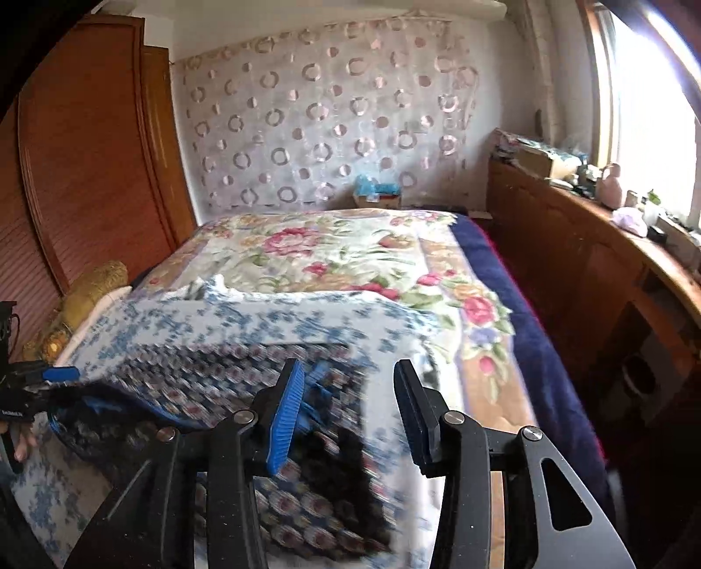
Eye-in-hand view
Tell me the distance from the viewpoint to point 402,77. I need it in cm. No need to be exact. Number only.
137
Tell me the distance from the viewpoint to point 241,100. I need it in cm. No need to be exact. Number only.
149
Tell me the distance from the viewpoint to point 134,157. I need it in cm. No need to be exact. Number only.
82
